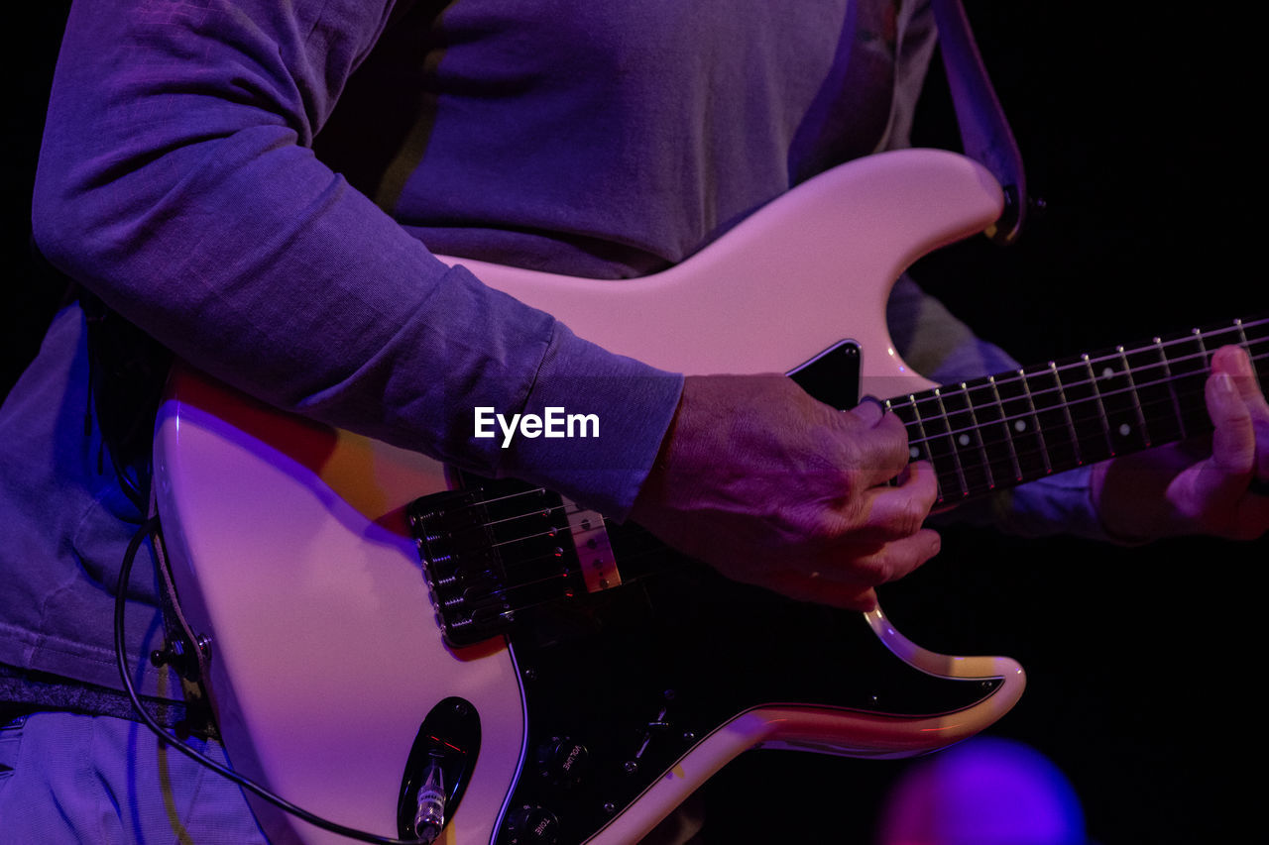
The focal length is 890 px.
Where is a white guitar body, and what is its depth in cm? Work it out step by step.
Pixel: (365, 581)
Opposite edges: (212, 701), (999, 207)
Size in pixels = sqrt((999 - 212)**2 + (701 - 207)**2) = 929 px
True size ~ 45.0 cm
Distance from the camera = focal length * true size / size in pixels = 890 * 45.0 / 929 = 43.1 cm
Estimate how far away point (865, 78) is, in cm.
62.3
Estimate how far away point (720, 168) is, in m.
0.564
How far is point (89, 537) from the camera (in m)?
0.465
